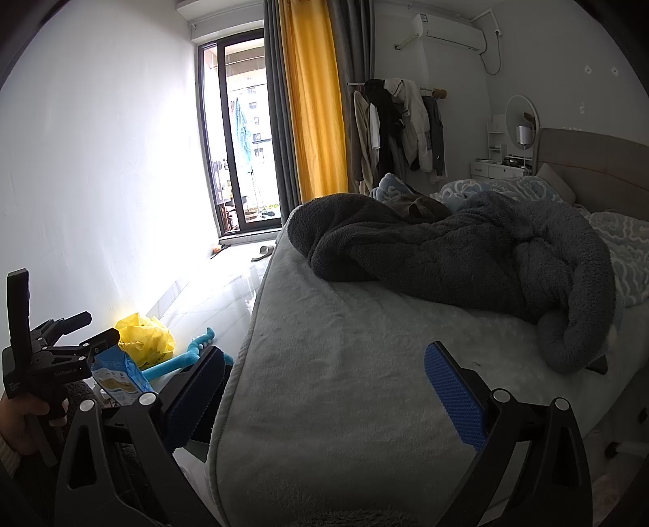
<question>Where along the depth axis is the surface at column 396, row 271, counting from the camera?</question>
<answer>45.9 centimetres</answer>
<question>Where along the depth axis is the surface at column 496, row 396, counting from the camera?</question>
<answer>6.2 centimetres</answer>
<question>Where along the depth axis is the surface at column 461, row 105, counting from the camera?</question>
<answer>181.0 centimetres</answer>
<question>Where along the depth axis is the surface at column 463, row 160, counting from the camera?</question>
<answer>207.9 centimetres</answer>
<question>Where along the depth axis is the surface at column 449, row 174, counting from the camera?</question>
<answer>215.3 centimetres</answer>
